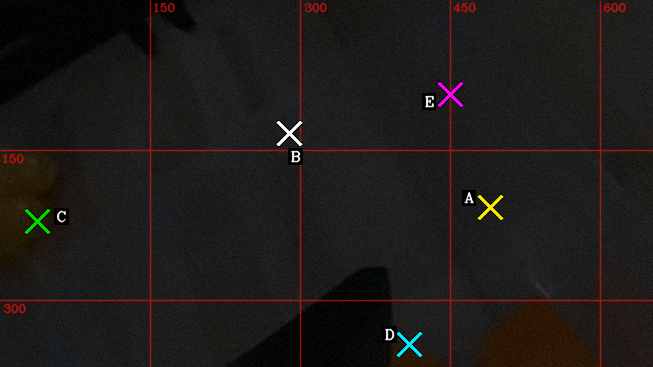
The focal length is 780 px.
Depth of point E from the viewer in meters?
0.445
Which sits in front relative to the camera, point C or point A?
point A
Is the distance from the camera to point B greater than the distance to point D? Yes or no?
no
